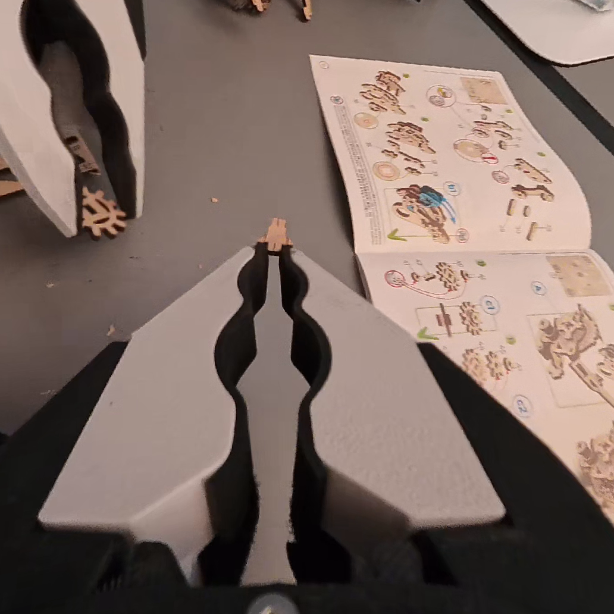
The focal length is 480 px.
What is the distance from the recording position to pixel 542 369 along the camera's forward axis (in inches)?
9.11

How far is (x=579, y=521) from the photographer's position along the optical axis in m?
0.067

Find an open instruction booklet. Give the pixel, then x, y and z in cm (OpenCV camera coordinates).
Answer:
(482, 245), at (9.2, -3.5, 26.1)

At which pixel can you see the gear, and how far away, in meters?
[104, 212], 0.190 meters

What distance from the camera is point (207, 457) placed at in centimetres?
7.2

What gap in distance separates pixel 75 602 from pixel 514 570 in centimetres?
5.1

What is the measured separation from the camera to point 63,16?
0.558 feet

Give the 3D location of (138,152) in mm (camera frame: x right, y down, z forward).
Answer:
(-69, -64, 188)

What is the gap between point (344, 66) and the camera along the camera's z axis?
1.002ft

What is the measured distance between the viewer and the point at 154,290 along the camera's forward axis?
0.674 feet

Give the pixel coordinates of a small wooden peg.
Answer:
(276, 234)

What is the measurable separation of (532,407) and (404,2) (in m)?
0.308

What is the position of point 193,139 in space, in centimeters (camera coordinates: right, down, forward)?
(-6.2, -9.1, 25.0)

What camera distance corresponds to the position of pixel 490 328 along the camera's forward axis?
0.234 meters

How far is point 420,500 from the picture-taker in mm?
68
